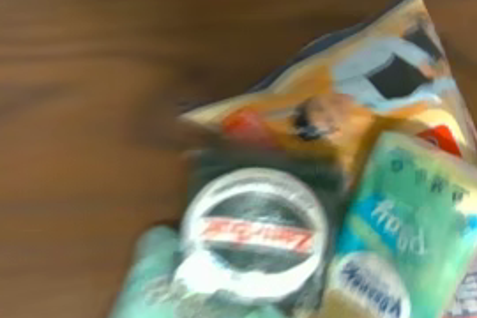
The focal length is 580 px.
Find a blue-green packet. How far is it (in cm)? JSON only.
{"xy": [428, 207], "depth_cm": 21.3}
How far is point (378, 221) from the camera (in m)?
0.226
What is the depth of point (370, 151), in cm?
23.1
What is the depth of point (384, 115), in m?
0.233
